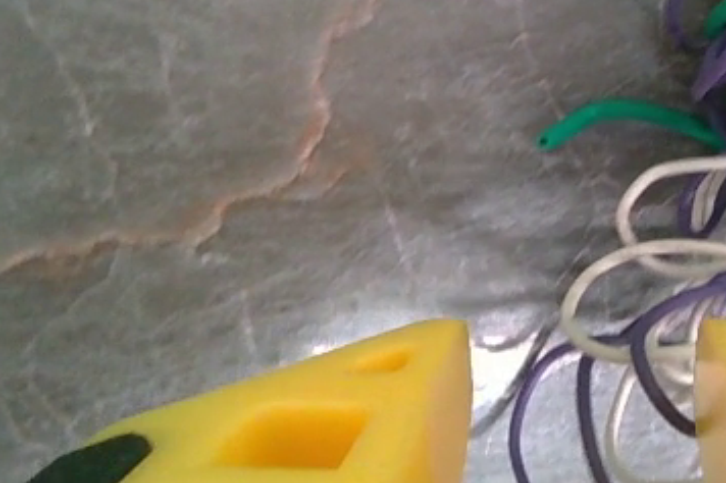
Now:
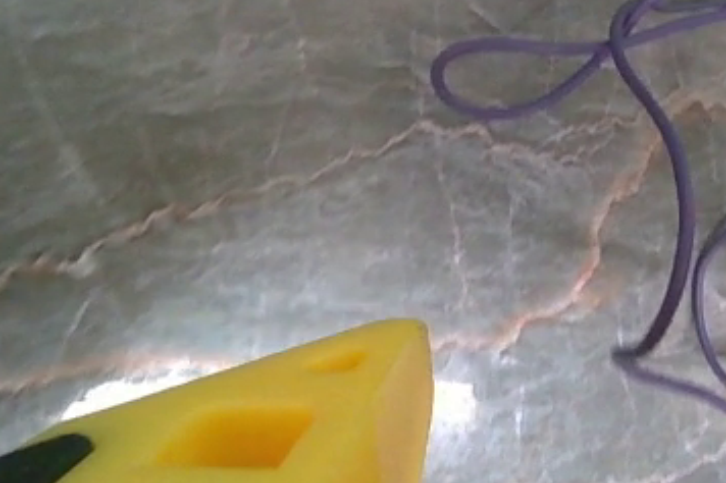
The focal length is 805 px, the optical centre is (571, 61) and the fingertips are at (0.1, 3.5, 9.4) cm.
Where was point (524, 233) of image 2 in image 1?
[195, 89]
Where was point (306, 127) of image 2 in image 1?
out of view
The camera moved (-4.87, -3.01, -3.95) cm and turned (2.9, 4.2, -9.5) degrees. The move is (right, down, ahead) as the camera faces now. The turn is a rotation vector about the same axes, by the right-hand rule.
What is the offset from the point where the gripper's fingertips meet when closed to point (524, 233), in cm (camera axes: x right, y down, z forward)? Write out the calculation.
Same point in image 1: (195, 89)
Lens distortion: small
With the camera's turn undone = (195, 89) rotated by (-2.9, -4.2, 9.5) degrees = (117, 62)
Disparity in x = 117 - 524 = -407 px
Pixels from centre = 117 - 571 = -454 px
Depth = (focal length * move right - pixels from centre * move ahead) / disparity = (805 * (-4.87) - (-454) * (-3.95)) / (-407) = (-3920.35 - 1793.3) / (-407) = -5713.65 / (-407) = 14.0 cm
Right of the camera = (x - centre x) * depth / focal length = (524 - 571) * 14.0 / 805 = -0.8 cm
Down from the camera = (y - centre y) * depth / focal length = (233 - 61) * 14.0 / 805 = 3.0 cm
Offset = (right, down, depth) - fingertips = (-0.8, 3.0, 14.0) - (0.1, 3.5, 9.4) = (-0.9, -0.5, 4.6) cm
If I closed now, would that point be between the fingertips? no
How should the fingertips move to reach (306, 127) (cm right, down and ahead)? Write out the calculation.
Same point in image 1: out of view, so can't triangulate
Depth by eye: about 11.6 cm
Right of the camera = (x - centre x) * depth / focal length = (306 - 571) * 11.6 / 805 = -3.8 cm
Down from the camera = (y - centre y) * depth / focal length = (127 - 61) * 11.6 / 805 = 1.0 cm
Offset = (right, down, depth) - fingertips = (-3.8, 1.0, 11.6) - (0.1, 3.5, 9.4) = (-3.9, -2.5, 2.2) cm
If I closed now, would that point be between the fingertips? no
